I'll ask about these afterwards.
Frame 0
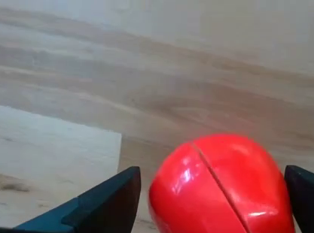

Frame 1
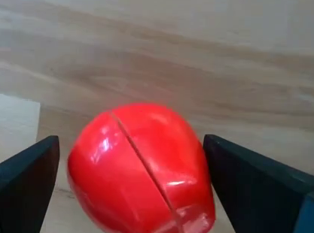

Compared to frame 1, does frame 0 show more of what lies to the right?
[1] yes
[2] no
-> [2] no
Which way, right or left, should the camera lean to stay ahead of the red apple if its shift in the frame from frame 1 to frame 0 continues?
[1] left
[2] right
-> [2] right
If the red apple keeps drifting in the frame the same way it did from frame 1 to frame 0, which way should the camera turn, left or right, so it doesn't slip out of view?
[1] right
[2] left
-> [1] right
